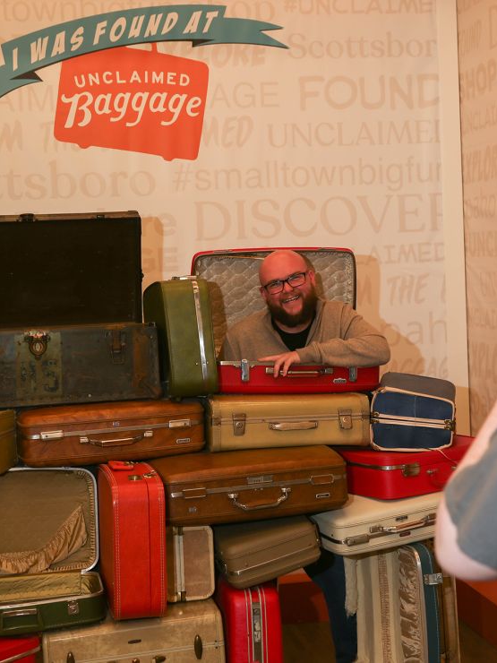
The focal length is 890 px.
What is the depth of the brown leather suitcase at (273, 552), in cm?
323.0
